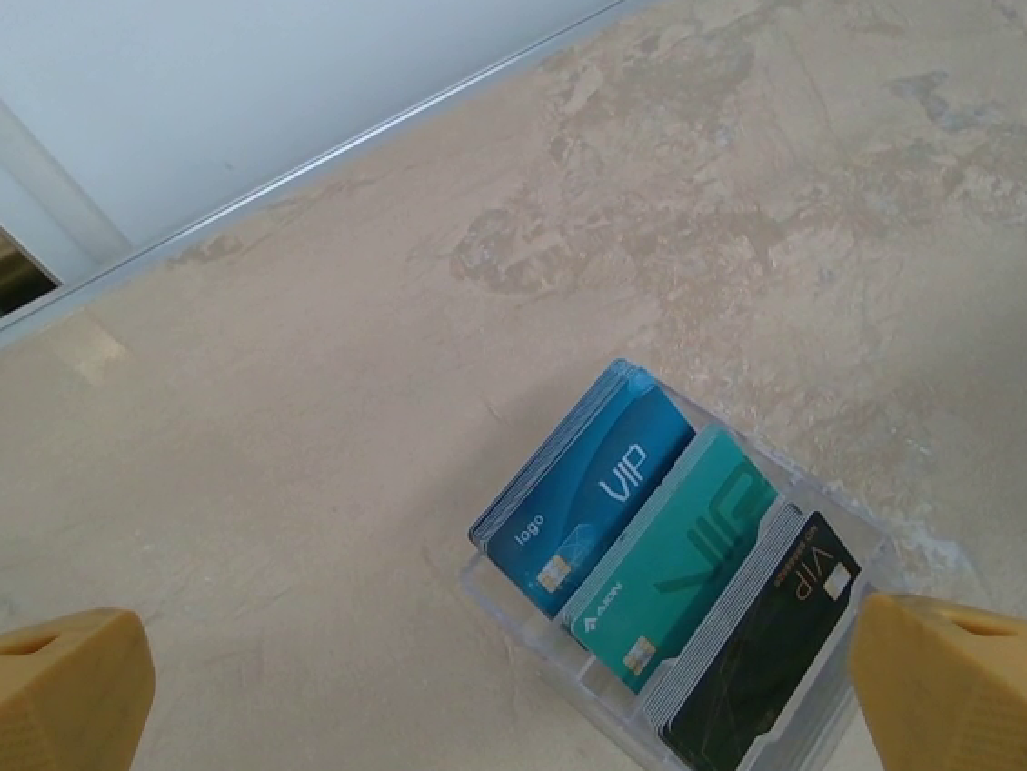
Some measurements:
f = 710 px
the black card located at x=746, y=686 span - 8.6 centimetres.
